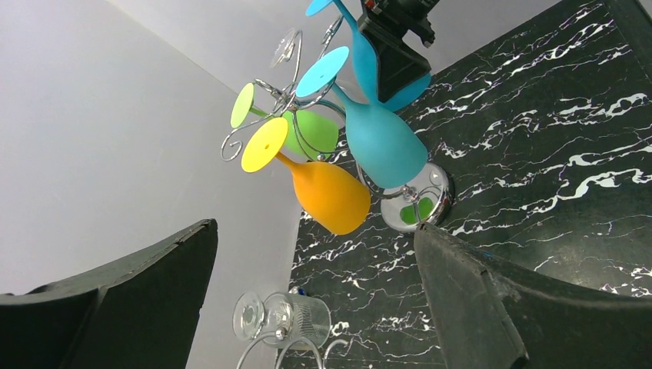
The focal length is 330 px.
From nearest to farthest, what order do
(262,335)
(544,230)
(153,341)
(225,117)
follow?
1. (153,341)
2. (262,335)
3. (544,230)
4. (225,117)

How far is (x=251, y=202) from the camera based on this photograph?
81.0cm

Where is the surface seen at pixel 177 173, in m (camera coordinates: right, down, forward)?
(-0.302, -0.030, 0.701)

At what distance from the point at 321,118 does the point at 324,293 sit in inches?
14.03

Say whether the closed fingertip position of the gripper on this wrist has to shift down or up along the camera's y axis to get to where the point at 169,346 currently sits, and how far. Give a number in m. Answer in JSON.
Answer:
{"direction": "down", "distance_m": 0.032}

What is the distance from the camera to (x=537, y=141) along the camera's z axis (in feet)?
1.661

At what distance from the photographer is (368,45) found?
399 millimetres

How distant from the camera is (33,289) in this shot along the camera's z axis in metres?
0.487

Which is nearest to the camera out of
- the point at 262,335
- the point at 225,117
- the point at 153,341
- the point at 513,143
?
the point at 153,341

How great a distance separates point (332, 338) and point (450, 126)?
46.7cm

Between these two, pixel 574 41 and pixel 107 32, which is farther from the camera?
pixel 107 32

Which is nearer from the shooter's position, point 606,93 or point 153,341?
point 153,341

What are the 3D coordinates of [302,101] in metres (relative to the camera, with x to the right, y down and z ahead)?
(-0.021, -0.102, 0.395)

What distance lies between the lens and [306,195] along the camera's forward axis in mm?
427

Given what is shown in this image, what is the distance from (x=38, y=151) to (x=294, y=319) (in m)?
0.509

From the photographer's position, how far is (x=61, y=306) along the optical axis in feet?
0.197

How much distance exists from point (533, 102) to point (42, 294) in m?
0.645

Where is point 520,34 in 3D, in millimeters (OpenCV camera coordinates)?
(382, -290, 623)

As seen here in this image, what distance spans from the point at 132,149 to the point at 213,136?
18.8 cm

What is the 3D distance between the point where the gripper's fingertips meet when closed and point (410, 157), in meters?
0.281

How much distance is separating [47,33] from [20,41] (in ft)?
0.157

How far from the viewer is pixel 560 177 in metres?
0.458

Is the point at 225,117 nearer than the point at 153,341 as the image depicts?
No

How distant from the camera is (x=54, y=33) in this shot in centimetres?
61.2

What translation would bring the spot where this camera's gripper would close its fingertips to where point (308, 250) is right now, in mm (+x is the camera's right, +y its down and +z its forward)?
(-25, 132, 649)

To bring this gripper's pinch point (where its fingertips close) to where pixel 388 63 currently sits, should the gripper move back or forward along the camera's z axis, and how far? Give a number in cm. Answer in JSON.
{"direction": "forward", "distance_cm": 23.1}

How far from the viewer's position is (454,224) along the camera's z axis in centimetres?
54.6
